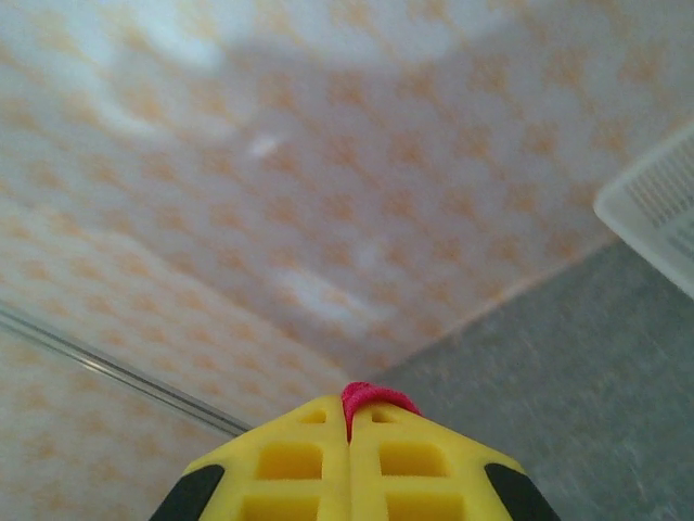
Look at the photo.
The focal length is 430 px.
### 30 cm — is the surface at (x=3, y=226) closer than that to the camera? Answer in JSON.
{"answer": false}

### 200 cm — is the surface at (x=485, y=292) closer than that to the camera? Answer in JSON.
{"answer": true}

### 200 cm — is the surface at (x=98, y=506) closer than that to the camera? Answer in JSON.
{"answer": true}

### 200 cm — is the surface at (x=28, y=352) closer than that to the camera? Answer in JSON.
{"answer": true}

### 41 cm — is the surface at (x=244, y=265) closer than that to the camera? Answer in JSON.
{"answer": false}

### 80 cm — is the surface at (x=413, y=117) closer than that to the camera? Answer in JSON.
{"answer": true}

